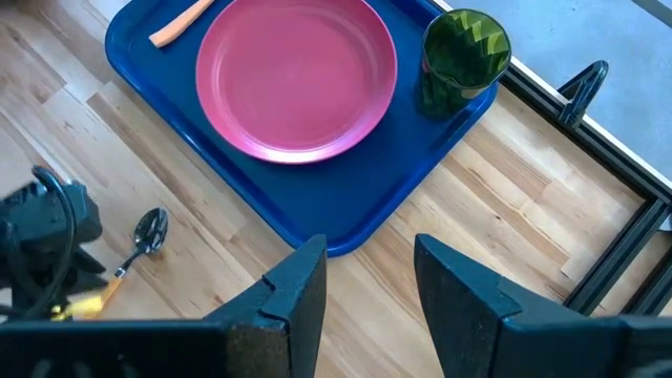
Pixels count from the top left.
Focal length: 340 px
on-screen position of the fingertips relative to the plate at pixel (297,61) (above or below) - below
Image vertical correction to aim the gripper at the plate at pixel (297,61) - up
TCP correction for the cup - right 12.3 centimeters, up 7.9 centimeters
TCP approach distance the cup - 31.0 centimeters
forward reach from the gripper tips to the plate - 39.1 centimeters
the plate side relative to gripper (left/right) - left
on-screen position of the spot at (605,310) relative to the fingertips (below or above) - below
